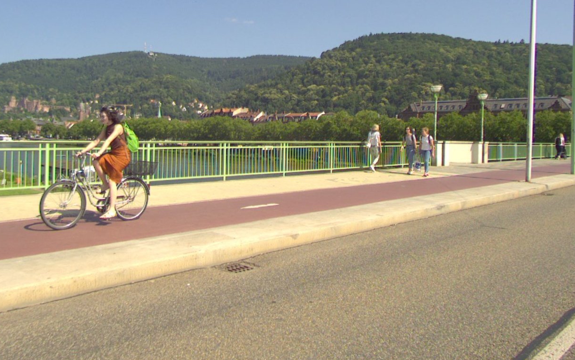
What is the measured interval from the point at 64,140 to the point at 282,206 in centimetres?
469

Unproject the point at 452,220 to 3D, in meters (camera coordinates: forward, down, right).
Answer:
(9.45, 0.69, 3.02)

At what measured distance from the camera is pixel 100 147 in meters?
6.64

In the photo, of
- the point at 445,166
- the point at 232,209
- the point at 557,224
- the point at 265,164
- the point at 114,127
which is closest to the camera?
the point at 114,127

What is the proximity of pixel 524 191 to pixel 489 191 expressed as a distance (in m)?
1.80

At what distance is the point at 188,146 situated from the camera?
11.7m

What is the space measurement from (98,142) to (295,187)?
19.6 feet

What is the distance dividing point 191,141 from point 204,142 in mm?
443

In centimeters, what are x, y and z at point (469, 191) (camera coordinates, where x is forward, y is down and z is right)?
(1277, 23, 453)

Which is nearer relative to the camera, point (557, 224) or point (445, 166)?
point (557, 224)

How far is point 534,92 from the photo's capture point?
16.4 metres

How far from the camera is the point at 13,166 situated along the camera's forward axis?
27.8 ft

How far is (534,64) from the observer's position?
642 inches

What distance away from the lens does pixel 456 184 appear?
551 inches

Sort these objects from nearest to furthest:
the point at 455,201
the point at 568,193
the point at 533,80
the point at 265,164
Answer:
the point at 455,201
the point at 265,164
the point at 568,193
the point at 533,80

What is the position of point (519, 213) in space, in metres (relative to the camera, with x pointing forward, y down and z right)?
(10.68, 0.62, 4.72)

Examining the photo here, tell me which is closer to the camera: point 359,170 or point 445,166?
point 359,170

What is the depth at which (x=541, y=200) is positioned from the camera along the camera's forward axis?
13.2 meters

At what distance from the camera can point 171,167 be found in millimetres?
11344

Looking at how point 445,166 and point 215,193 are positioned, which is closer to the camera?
point 215,193

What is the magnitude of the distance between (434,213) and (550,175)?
10.7m

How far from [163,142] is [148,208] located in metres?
4.19

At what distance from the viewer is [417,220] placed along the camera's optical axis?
30.5ft
